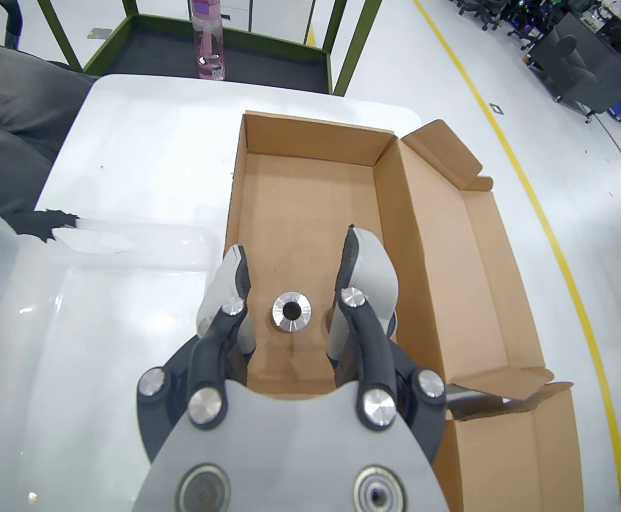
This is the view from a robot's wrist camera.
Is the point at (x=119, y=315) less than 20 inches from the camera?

Yep.

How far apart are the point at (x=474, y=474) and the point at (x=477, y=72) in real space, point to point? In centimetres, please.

298.0 centimetres.

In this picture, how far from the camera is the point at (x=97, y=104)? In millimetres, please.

345 millimetres.

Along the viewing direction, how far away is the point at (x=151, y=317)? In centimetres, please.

25.3 centimetres.

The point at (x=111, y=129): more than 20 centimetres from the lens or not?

Yep.

